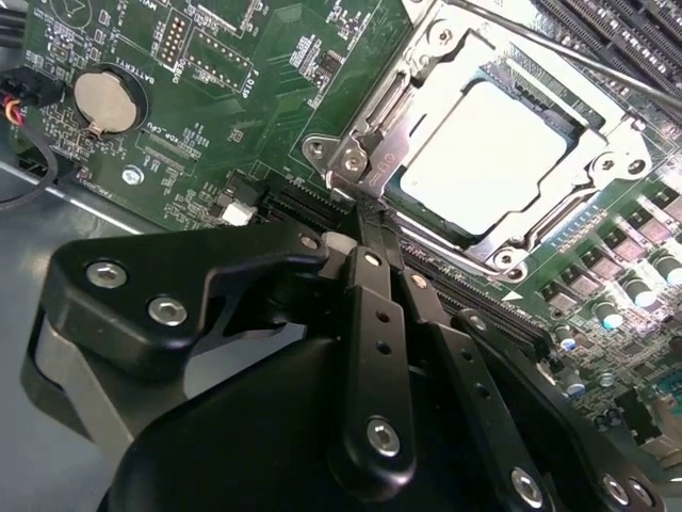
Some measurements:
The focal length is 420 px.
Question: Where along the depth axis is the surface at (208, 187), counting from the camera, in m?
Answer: 0.158m

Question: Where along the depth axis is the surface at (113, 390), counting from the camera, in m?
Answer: 0.065m

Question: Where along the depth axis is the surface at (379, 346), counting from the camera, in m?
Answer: 0.084m

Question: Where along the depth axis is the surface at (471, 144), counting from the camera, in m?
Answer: 0.134m

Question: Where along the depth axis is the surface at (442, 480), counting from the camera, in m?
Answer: 0.068m

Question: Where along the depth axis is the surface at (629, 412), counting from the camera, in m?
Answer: 0.202m

